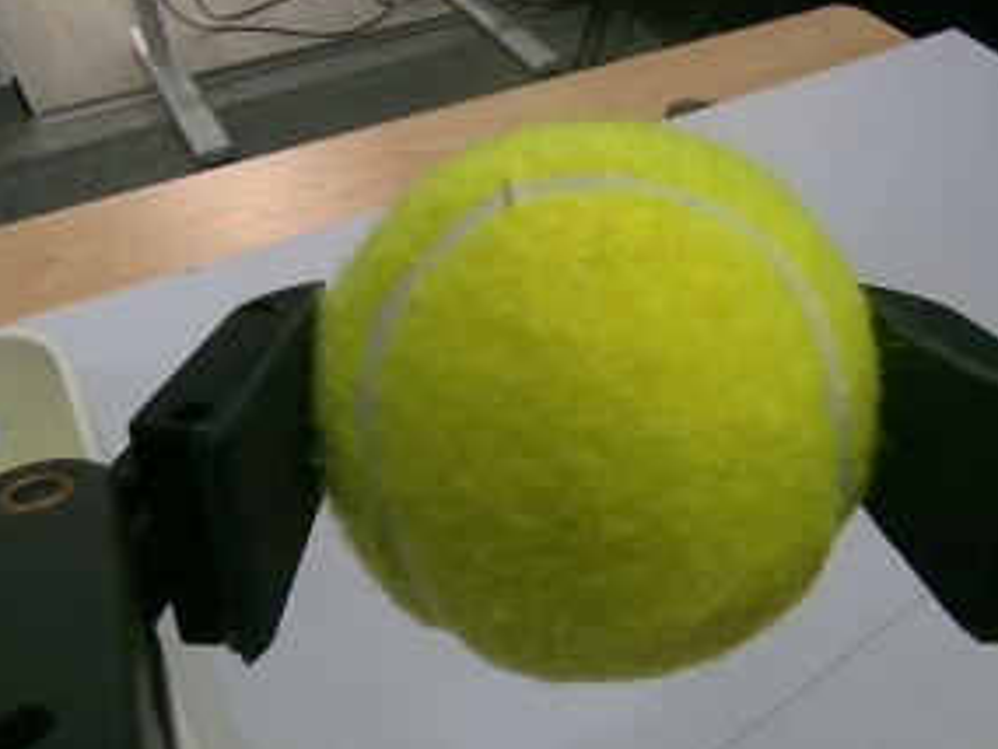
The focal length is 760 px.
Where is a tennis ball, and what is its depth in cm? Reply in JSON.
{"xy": [593, 358], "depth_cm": 7.6}
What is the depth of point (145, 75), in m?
1.707
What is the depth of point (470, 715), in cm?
24.9
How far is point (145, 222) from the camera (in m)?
0.413
